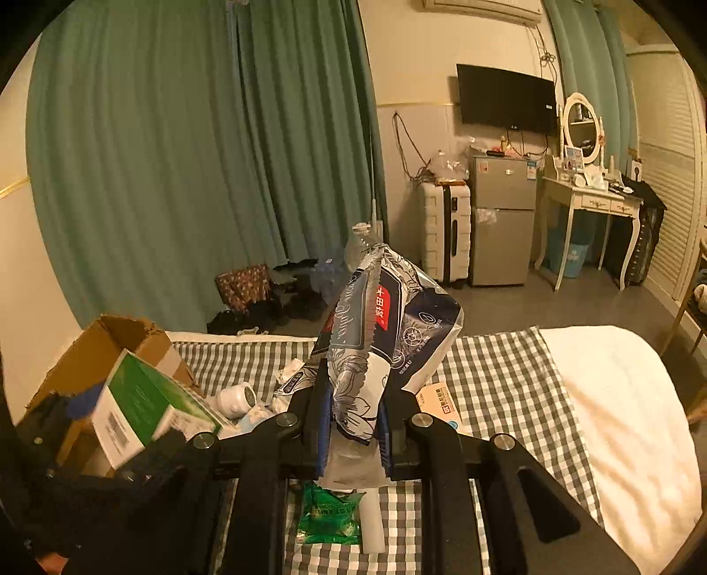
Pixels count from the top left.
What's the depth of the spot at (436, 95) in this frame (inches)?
52.8 in from the camera.
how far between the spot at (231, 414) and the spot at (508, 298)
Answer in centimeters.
They're about 160.2 cm apart.
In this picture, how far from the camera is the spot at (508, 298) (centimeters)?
Somewhere near 146.4 cm.
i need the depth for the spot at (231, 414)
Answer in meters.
About 0.314 m.
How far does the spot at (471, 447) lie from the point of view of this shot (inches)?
Around 2.6 in.
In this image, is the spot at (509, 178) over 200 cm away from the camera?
no
